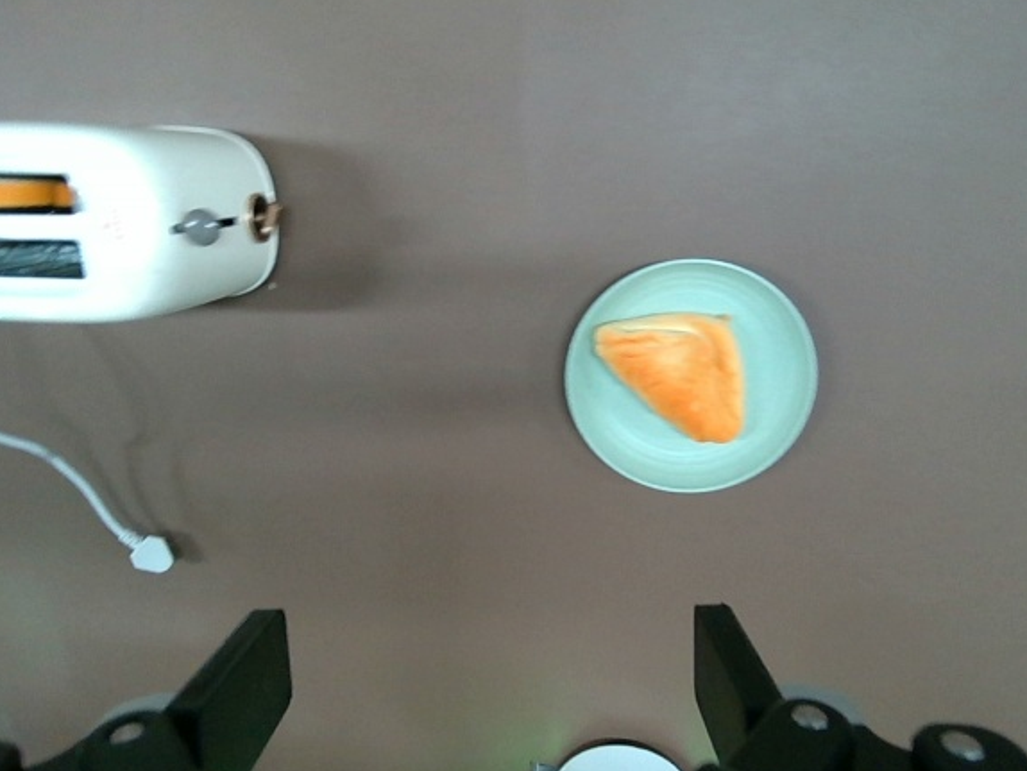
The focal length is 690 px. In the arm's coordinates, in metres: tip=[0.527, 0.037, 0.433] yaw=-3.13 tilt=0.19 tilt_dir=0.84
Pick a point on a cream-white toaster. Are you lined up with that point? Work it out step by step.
Cream-white toaster: at (131, 238)
Where the gripper would land: (600, 287)
Offset right in the picture ~ -0.290 m
Offset up in the picture ~ 0.058 m
Picture right, in the arm's axes = (cos(yaw), sin(yaw)) = (cos(-3.13), sin(-3.13)) = (-1.000, -0.012)
Picture up, in the arm's axes = (-sin(yaw), cos(yaw)) = (0.012, -1.000)
Move = offset right * picture right + offset up * picture up = -0.290 * (-1.000, -0.012) + 0.058 * (0.012, -1.000) = (0.291, -0.055) m
Goal = tip + move = (0.527, 0.037) + (0.291, -0.055) = (0.818, -0.018) m
Distance to move = sqrt(0.291**2 + (-0.055)**2) = 0.296 m
Lined up (within 0.02 m)? 0.296 >= 0.02, so no
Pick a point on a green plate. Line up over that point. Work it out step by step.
Green plate: at (609, 423)
Where the gripper would land: (600, 287)
Offset right in the picture ~ 0.008 m
Offset up in the picture ~ -0.114 m
Picture right, in the arm's axes = (cos(yaw), sin(yaw)) = (cos(-3.13), sin(-3.13)) = (-1.000, -0.012)
Picture up, in the arm's axes = (-sin(yaw), cos(yaw)) = (0.012, -1.000)
Move = offset right * picture right + offset up * picture up = 0.008 * (-1.000, -0.012) + (-0.114) * (0.012, -1.000) = (-0.009, 0.114) m
Goal = tip + move = (0.527, 0.037) + (-0.009, 0.114) = (0.518, 0.151) m
Distance to move = sqrt((-0.009)**2 + 0.114**2) = 0.114 m
Lined up before moving (within 0.02 m)? 0.114 >= 0.02, so no
